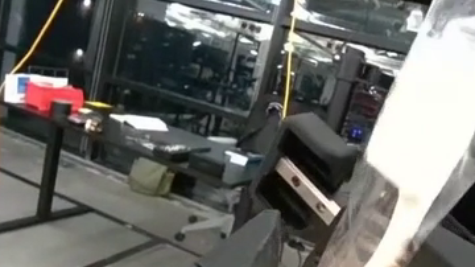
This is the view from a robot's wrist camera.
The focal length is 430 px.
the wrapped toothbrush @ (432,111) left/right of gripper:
Right.
